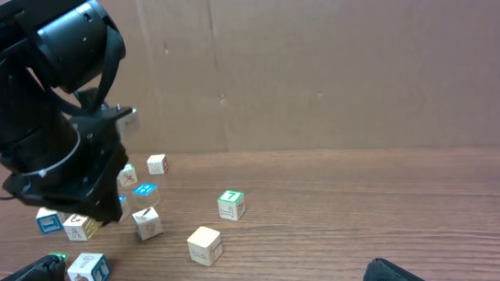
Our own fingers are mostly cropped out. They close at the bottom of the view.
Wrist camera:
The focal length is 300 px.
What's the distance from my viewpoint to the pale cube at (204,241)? Depth: 34.5 centimetres.
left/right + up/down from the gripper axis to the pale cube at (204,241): It's 2.3 centimetres to the left and 15.4 centimetres down.
